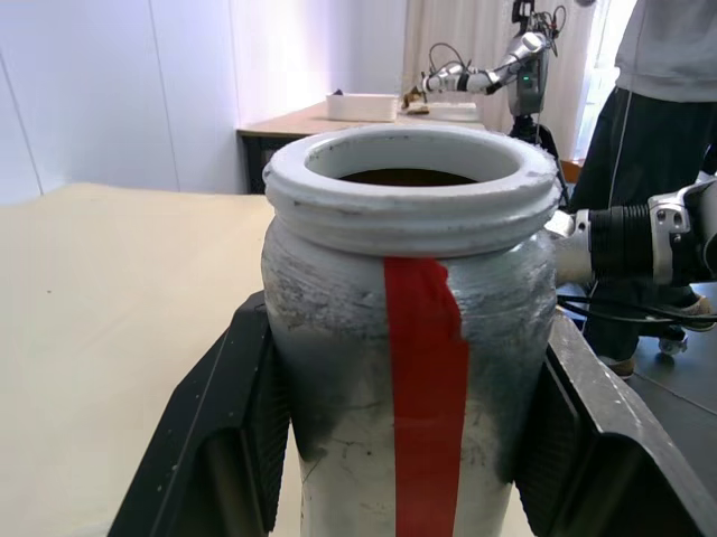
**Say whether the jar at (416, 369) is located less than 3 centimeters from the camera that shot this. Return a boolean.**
False

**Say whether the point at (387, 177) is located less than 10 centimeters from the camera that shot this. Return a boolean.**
True

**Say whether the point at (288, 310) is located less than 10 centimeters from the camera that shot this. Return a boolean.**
True

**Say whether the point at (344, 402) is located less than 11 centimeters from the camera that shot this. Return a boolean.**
True

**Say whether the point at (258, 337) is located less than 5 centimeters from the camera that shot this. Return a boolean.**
False

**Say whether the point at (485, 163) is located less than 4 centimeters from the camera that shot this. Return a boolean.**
False

